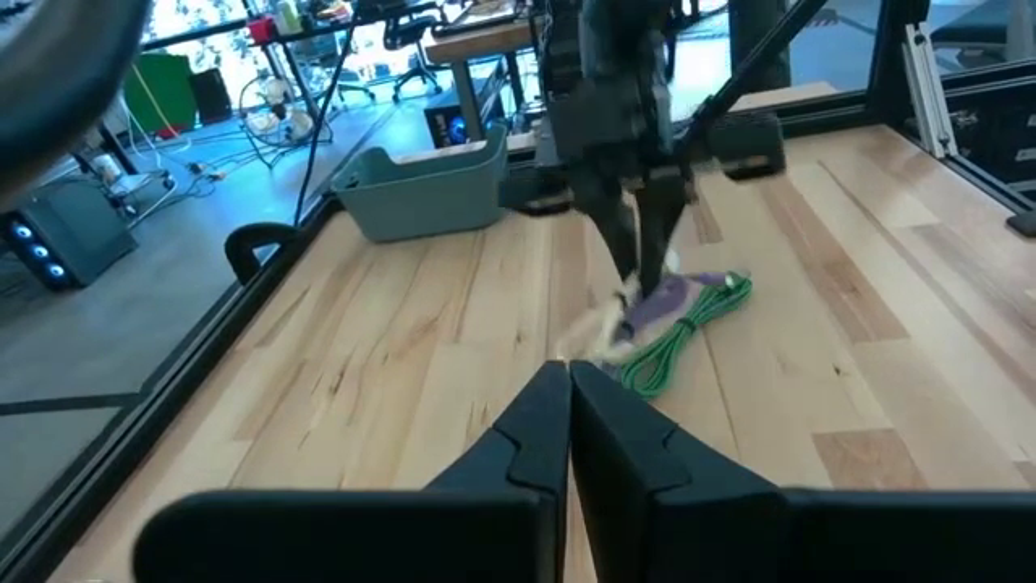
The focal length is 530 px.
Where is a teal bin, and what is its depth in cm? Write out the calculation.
Pixel: (429, 196)
Endpoints: (343, 204), (505, 173)
Span in the image = sqrt((505 - 343)**2 + (204 - 173)**2) = 165 px
Physical span ~ 19.7 cm
Depth = focal length * physical span / span in the image = 530 * 19.7 / 165 = 63.3 cm
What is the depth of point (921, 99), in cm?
56.3
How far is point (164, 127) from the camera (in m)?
4.47
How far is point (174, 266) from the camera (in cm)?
312.7
